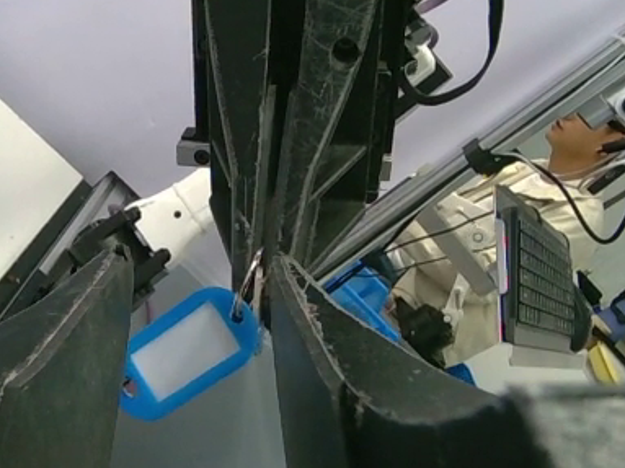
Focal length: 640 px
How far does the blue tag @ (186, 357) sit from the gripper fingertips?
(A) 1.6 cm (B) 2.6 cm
(B)
